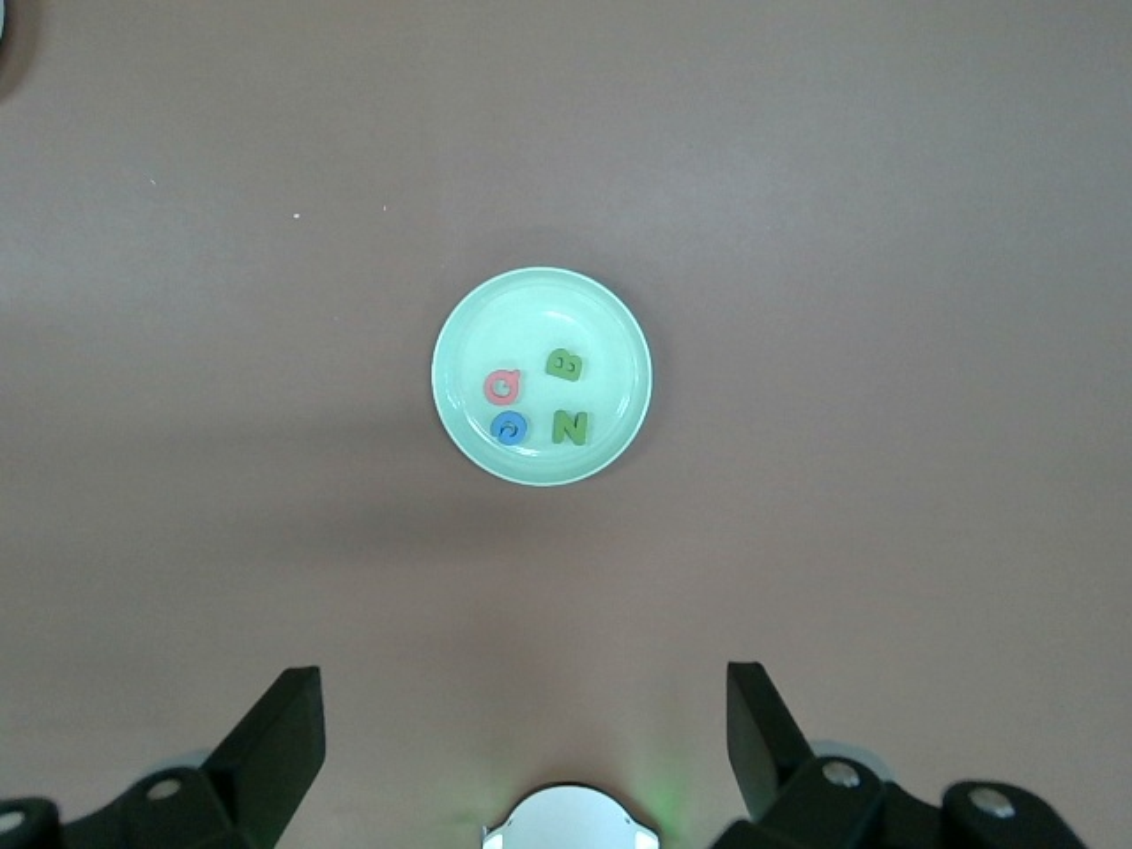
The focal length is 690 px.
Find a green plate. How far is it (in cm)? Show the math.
Position in the image: (540, 358)
Edges: (464, 299), (619, 454)
Size in pixels = sqrt((619 - 464)**2 + (454 - 299)**2) = 219 px
True size ~ 19.8 cm
Distance = focal length * true size / size in pixels = 690 * 19.8 / 219 = 62.4 cm
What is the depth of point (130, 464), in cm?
66.9
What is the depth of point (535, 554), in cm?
67.4
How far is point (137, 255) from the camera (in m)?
0.629
